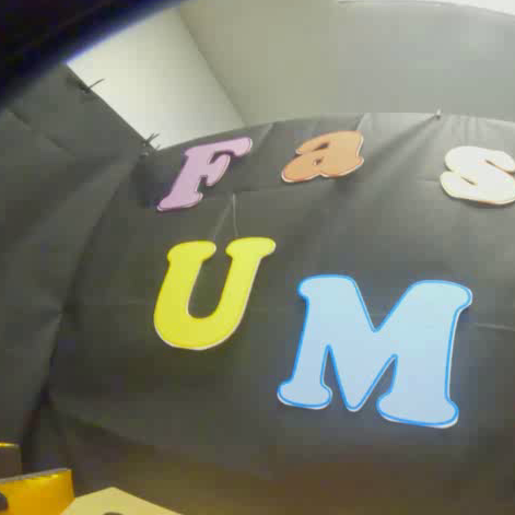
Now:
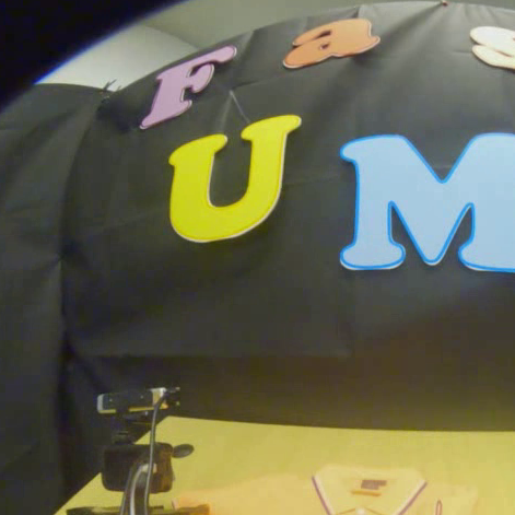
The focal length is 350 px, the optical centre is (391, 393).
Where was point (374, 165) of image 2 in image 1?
[322, 306]
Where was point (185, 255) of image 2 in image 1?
[160, 349]
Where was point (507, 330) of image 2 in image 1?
[416, 474]
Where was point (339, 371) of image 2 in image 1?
[260, 488]
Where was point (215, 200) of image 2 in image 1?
[192, 310]
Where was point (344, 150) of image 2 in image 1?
[302, 285]
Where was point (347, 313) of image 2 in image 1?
[275, 439]
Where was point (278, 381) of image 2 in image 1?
[208, 484]
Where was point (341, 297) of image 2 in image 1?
[274, 426]
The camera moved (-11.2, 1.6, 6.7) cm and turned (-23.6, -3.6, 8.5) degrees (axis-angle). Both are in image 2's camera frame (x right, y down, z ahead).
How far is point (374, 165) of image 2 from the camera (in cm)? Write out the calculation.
Same point in image 1: (322, 306)
Lens distortion: too large to triangulate
Estimated depth: about 47.7 cm
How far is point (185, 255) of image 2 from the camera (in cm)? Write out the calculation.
Same point in image 1: (160, 349)
Lens distortion: too large to triangulate
Estimated depth: about 54.6 cm
